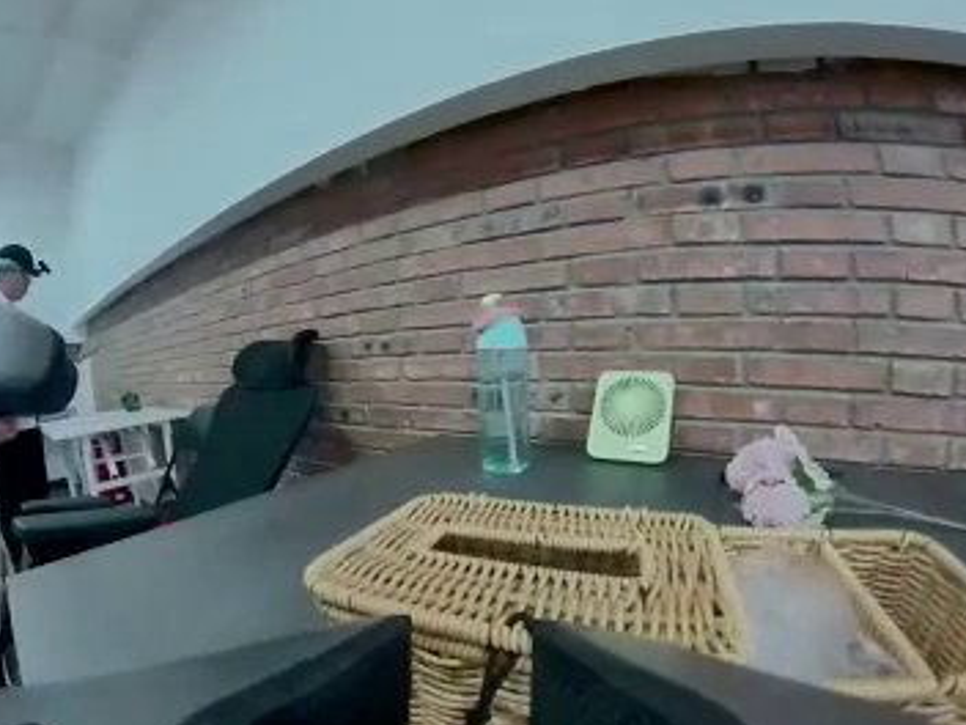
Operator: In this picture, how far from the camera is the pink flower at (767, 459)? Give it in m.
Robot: I'd say 0.404 metres.
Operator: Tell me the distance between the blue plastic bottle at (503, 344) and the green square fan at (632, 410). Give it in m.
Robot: Around 0.257 metres.
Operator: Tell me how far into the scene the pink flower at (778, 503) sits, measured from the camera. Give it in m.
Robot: Maybe 0.358 metres.
